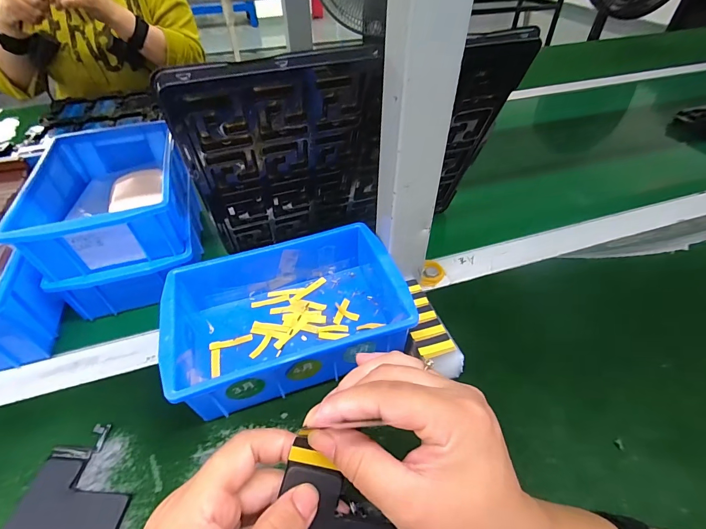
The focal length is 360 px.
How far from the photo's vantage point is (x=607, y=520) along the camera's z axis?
7.08 inches

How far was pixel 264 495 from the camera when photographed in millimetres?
178

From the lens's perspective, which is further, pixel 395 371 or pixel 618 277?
pixel 618 277

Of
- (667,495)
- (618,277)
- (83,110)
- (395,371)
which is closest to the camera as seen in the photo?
(395,371)

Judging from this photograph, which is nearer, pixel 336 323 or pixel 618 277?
pixel 336 323

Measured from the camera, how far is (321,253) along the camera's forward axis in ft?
1.217

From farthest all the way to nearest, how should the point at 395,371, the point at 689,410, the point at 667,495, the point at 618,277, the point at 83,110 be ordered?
the point at 83,110 → the point at 618,277 → the point at 689,410 → the point at 667,495 → the point at 395,371

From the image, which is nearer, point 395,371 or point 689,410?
point 395,371

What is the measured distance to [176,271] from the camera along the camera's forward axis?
0.327 meters

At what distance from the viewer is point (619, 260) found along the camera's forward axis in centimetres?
41.3

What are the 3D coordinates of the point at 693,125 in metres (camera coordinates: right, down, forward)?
(0.655, -0.267, 0.686)

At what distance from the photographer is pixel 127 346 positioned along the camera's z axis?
348 mm

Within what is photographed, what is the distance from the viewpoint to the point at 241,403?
28.4 centimetres

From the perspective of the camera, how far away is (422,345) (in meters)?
0.303

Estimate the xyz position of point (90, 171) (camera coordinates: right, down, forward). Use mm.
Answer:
(-322, -114, 438)

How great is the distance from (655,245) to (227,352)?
0.499 m

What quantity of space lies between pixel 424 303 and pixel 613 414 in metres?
0.176

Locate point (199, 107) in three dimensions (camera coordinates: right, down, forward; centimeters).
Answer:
(-10.8, -11.0, 25.0)

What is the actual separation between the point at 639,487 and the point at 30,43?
3.953ft

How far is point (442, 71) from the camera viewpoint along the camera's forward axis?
0.231 m

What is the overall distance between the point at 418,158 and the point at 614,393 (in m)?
0.264

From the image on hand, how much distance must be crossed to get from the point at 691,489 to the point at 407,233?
0.274 meters

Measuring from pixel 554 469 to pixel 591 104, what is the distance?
1.306 meters
